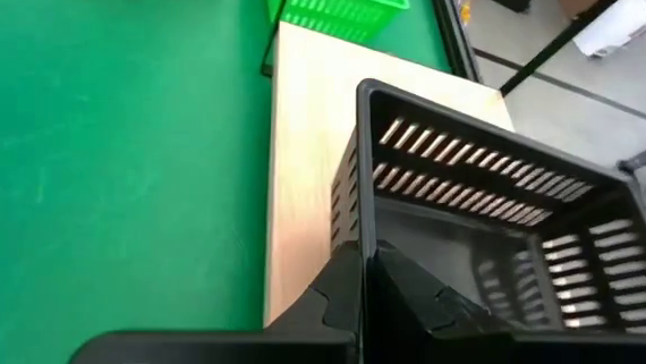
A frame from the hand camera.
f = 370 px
The 3D distance between the spot at pixel [180, 243] and the spot at pixel [577, 40] comes to 334 centimeters.
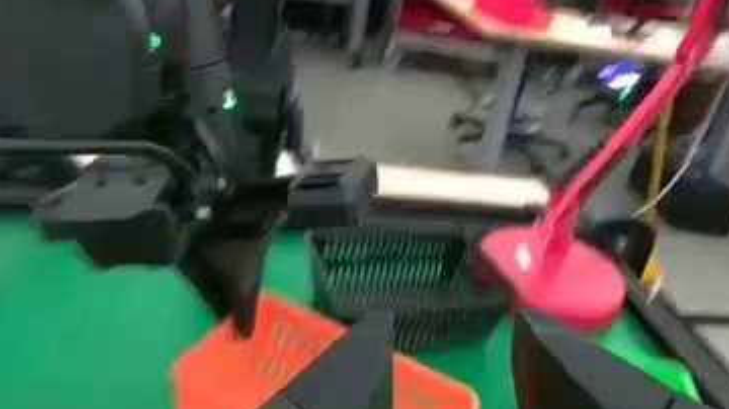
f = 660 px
The 3D distance between the spot at pixel [302, 187] and the spot at pixel [537, 146] comes to 320 centimeters.
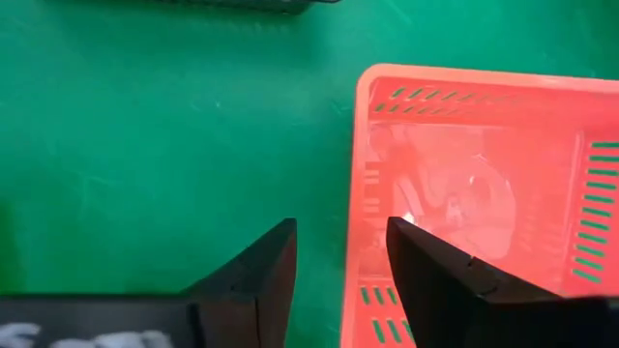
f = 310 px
The 3D distance between the spot at pixel [53, 233] and the spot at pixel [306, 184] comes to 13 centimeters.
